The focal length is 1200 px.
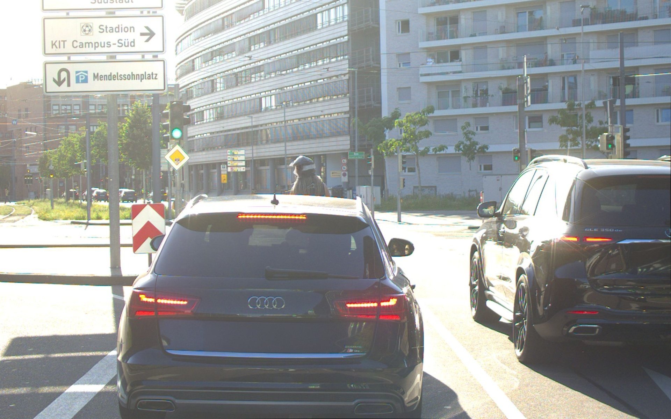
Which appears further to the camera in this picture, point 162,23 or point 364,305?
point 162,23

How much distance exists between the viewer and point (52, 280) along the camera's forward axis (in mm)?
18890

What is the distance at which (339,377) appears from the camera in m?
6.47

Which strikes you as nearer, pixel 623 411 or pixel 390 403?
pixel 390 403

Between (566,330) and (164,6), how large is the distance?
11715mm

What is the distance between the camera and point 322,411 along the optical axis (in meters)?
6.47

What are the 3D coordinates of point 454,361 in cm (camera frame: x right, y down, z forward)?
(104, 134, 1028)

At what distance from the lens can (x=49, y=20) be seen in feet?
62.2

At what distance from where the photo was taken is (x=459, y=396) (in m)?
8.73

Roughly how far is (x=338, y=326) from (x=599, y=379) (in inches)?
143

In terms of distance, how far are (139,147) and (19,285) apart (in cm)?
5429

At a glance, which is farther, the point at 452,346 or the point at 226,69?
the point at 226,69

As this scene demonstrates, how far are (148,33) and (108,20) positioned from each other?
2.17 feet

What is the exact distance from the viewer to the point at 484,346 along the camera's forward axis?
36.9ft

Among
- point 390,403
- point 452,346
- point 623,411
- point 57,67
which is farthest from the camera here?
point 57,67

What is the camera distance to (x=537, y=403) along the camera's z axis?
8.43 meters

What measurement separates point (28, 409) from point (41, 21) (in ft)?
39.9

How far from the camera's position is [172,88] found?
1927 cm

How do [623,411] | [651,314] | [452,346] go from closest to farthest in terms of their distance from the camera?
[623,411] → [651,314] → [452,346]

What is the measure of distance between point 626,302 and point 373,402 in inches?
130

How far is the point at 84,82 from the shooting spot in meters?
19.3

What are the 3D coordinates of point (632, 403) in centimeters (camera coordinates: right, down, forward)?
(217, 143, 868)

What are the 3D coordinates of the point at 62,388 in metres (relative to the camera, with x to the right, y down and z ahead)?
(-2.03, 1.37, 8.98)
